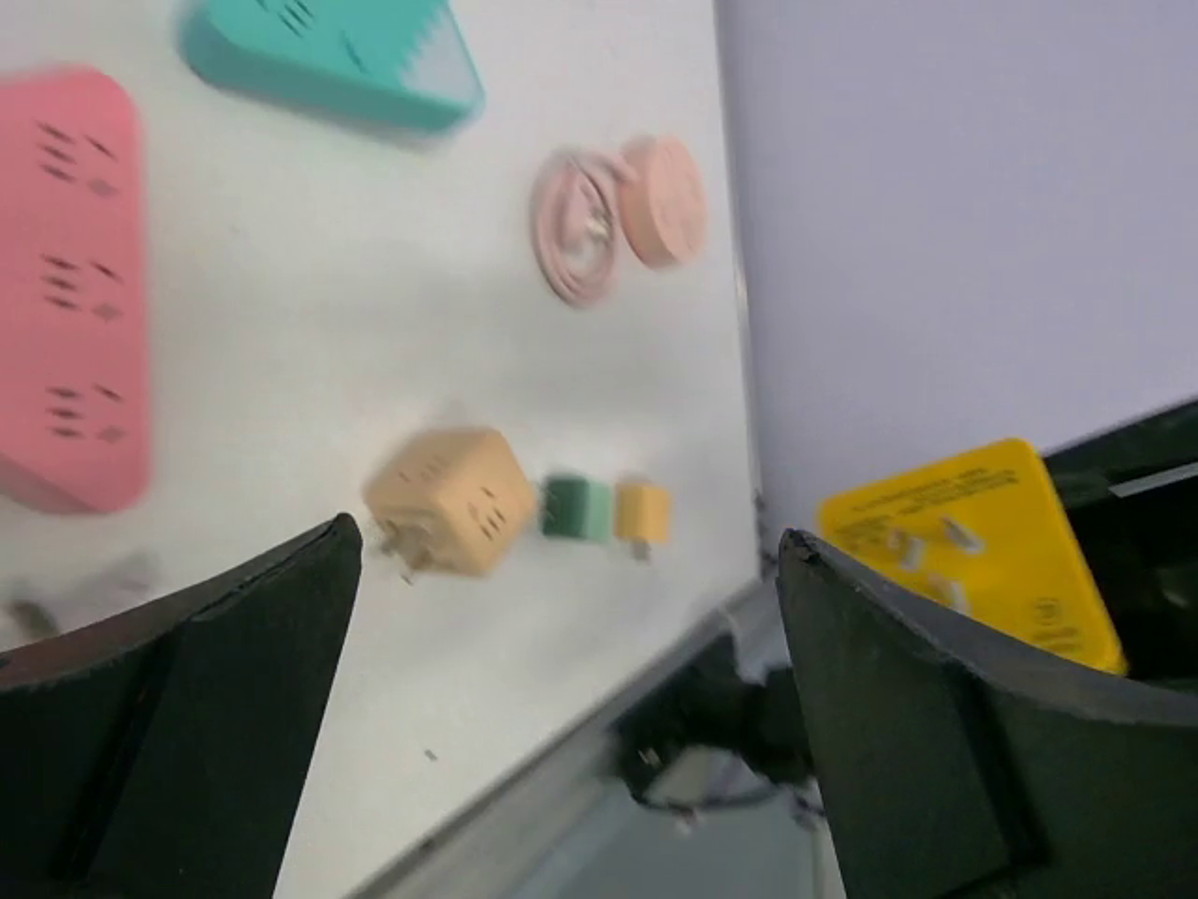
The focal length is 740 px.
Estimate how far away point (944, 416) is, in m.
0.749
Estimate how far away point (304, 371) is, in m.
0.345
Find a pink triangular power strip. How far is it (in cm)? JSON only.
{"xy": [72, 242], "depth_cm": 23.5}
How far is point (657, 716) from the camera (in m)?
0.593
